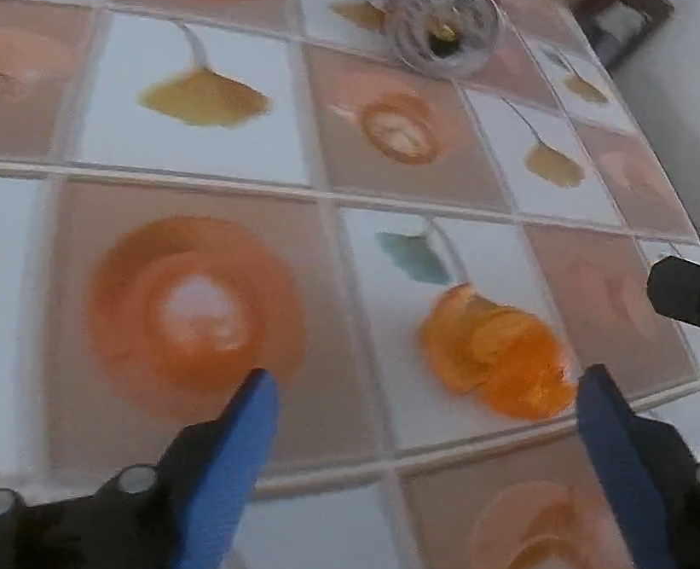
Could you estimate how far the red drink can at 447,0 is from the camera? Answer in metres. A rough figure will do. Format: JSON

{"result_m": 0.23}

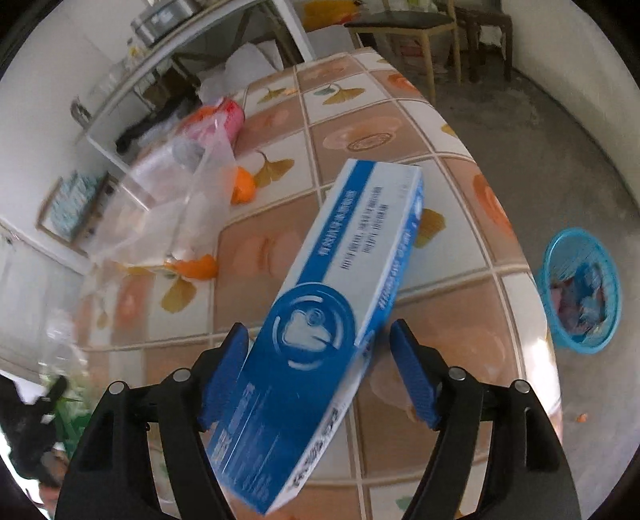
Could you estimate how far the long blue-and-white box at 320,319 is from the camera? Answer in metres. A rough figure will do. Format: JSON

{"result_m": 0.10}

